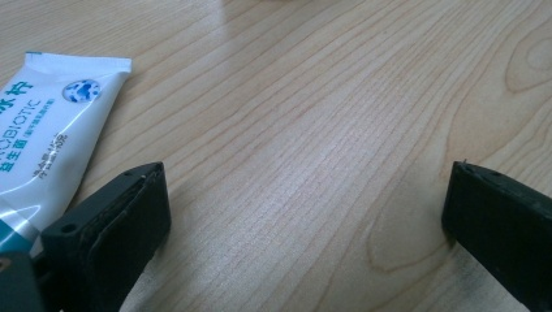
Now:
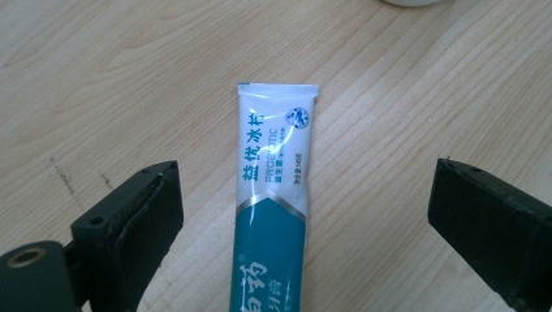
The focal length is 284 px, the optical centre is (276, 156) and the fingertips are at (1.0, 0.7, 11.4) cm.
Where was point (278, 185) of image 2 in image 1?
[2, 175]
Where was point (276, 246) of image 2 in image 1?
out of view
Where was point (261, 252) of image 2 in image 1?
out of view
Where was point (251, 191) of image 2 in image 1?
out of view
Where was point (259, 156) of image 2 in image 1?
out of view
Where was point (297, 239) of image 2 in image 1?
out of view
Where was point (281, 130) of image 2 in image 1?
[47, 103]
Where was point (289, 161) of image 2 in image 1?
[38, 143]
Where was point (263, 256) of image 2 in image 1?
out of view
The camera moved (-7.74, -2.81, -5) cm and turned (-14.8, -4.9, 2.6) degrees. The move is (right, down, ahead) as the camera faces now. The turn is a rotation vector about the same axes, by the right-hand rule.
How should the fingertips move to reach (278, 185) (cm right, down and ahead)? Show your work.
Same point in image 1: (2, 175)
Lens distortion: small
Without the rotation = (2, 175) rotated by (14.8, 4.9, -2.6) degrees = (42, 113)
Shift in x = 42 - 278 = -236 px
Pixels from centre = 42 - 276 = -234 px
Depth = (focal length × move right - pixels from centre × move ahead) / shift = (284 × (-7.74) - (-234) × (-5)) / (-236) = (-2198.16 - 1170) / (-236) = -3368.16 / (-236) = 14.3 cm
Right of the camera = (x - centre x) × depth / focal length = (278 - 276) × 14.3 / 284 = 0.1 cm
Down from the camera = (y - centre y) × depth / focal length = (185 - 156) × 14.3 / 284 = 1.5 cm
Offset = (right, down, depth) - fingertips = (0.1, 1.5, 14.3) - (1.0, 0.7, 11.4) = (-0.9, 0.8, 2.9) cm
Would the fingertips close on that exact spot? no
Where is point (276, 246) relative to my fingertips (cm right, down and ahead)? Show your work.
Same point in image 1: out of view, so can't triangulate
Estimated depth ≈ 13.3 cm
Right of the camera = (x - centre x) × depth / focal length = (276 - 276) × 13.3 / 284 = 0.0 cm
Down from the camera = (y - centre y) × depth / focal length = (246 - 156) × 13.3 / 284 = 4.2 cm
Offset = (right, down, depth) - fingertips = (0.0, 4.2, 13.3) - (1.0, 0.7, 11.4) = (-1.0, 3.5, 1.9) cm
Would the fingertips close on that exact spot? no
